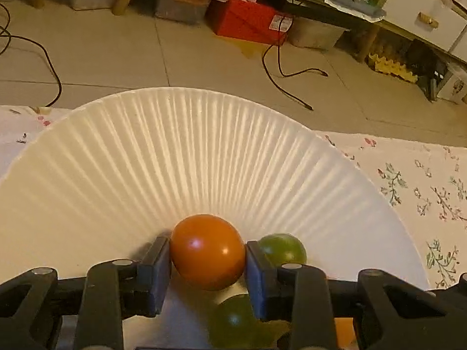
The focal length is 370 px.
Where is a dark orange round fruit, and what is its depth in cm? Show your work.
Location: (207, 250)
Edges: (207, 214), (207, 289)
Span in the image = 289 - 214 = 75 px
Actual span ~ 3.1 cm
Distance = focal length * actual span / span in the image = 370 * 3.1 / 75 = 15.3 cm
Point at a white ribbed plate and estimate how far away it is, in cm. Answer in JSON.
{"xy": [133, 162], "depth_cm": 17.6}
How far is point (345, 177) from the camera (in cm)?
20.9
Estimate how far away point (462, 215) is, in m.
0.290
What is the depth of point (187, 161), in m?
0.193
